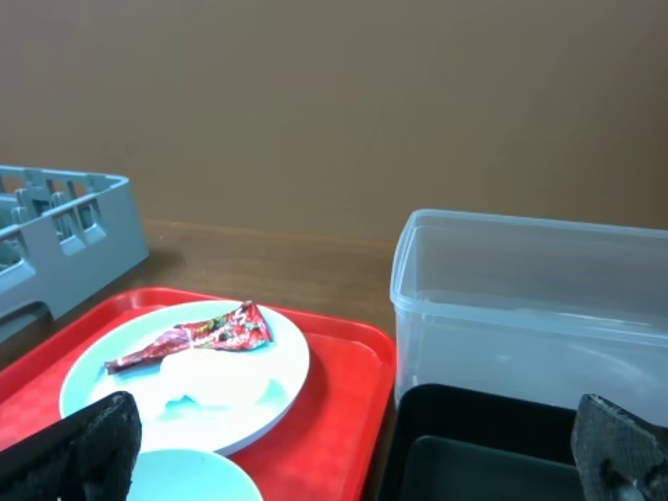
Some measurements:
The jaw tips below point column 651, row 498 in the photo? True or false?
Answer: False.
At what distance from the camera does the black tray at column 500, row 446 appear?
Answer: 313 mm.
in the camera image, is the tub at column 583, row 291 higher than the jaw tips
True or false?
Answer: True.
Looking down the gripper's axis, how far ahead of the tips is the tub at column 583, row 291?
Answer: 322 mm.
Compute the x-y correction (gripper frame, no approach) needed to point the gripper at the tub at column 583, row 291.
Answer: 225 mm right / 154 mm down.
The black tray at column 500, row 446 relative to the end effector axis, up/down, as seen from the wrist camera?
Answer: 184 mm down.
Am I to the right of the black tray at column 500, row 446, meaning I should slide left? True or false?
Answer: False.
